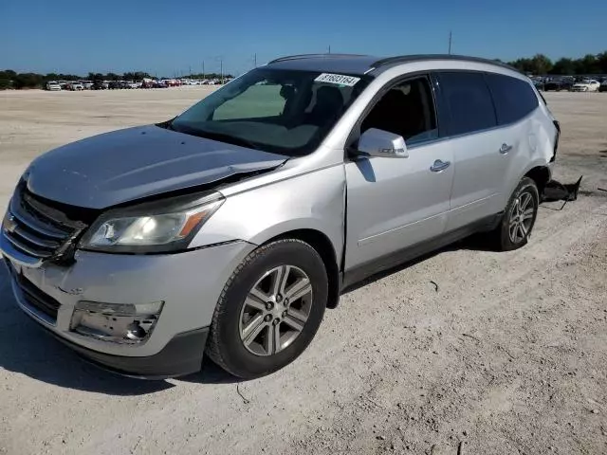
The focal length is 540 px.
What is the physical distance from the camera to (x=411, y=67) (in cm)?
389

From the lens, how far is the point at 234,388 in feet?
9.77

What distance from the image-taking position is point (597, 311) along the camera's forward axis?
4.03 m

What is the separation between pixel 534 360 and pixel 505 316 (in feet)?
2.02

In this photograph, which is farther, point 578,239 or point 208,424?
point 578,239

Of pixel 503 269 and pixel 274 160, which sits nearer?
pixel 274 160

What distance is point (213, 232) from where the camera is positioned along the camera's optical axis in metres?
2.62

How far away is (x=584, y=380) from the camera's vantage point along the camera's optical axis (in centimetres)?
313

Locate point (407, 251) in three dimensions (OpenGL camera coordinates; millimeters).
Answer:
(768, -179, -3977)

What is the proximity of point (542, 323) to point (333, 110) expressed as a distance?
6.91 ft

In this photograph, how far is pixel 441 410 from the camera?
9.27 feet

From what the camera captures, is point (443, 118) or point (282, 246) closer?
point (282, 246)

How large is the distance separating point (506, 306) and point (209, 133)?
8.37 ft

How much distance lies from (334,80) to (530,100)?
2.54 meters

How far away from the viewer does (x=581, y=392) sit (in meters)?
3.01

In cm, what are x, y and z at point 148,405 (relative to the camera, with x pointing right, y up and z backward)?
(-81, -93, -280)

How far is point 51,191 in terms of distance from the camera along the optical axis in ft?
9.29

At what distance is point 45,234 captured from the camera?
2.68 metres

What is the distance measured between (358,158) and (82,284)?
1753 millimetres

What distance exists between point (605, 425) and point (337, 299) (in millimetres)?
1606

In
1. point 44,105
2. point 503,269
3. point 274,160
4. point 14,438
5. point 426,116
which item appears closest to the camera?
point 14,438

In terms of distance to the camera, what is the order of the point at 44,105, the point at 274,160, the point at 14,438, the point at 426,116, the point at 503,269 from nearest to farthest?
the point at 14,438, the point at 274,160, the point at 426,116, the point at 503,269, the point at 44,105

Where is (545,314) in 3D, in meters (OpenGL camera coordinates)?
(1.78, -0.64, -3.96)
